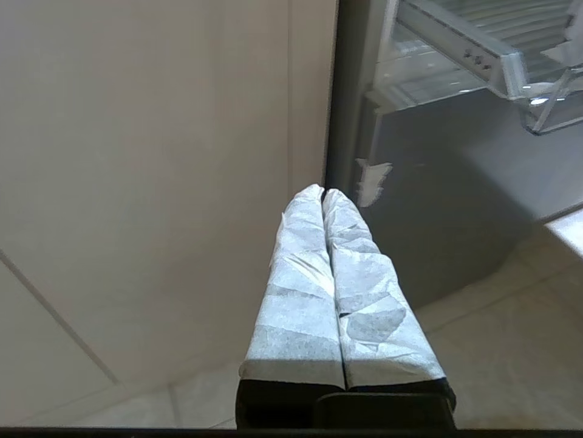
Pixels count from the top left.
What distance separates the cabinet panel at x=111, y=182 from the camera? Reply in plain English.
Looks like 55.4 cm.
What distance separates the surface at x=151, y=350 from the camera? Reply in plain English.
Looks like 90.5 cm.
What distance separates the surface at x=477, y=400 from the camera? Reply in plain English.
Looks like 105.2 cm.
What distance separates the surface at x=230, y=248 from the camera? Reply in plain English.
Looks like 76.1 cm.
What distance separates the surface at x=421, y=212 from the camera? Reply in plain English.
Looks like 78.5 cm.
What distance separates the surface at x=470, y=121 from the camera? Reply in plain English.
Looks like 65.2 cm.
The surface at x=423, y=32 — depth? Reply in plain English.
The surface at x=423, y=32 sits about 55.6 cm away.
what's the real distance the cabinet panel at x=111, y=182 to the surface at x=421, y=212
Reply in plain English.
Close to 55.3 cm.
